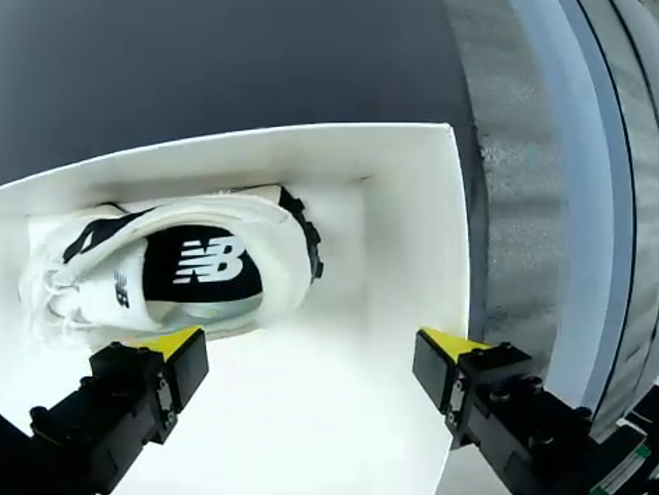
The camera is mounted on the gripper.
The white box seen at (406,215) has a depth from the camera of 0.148 meters.
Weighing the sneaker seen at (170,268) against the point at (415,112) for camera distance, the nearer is the sneaker seen at (170,268).
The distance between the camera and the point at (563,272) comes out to 0.264 meters.
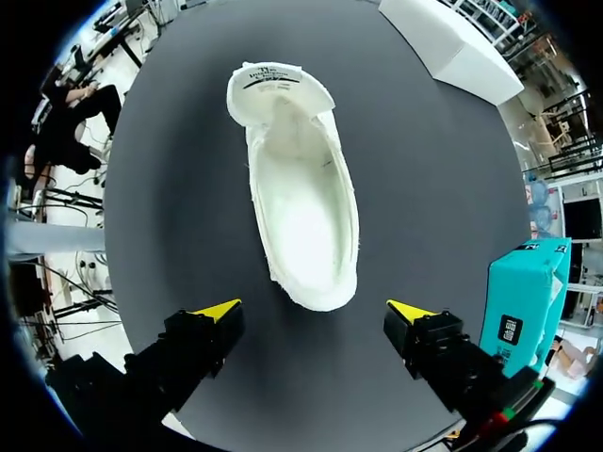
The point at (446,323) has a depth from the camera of 0.065 meters.
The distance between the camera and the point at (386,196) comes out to 0.248 meters.
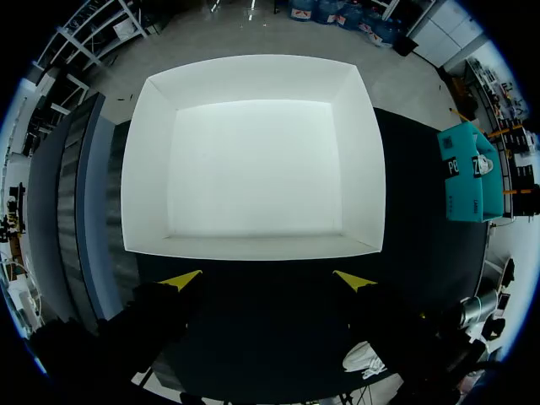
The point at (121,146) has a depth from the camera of 0.341 meters.
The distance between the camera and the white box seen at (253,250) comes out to 0.247 meters.
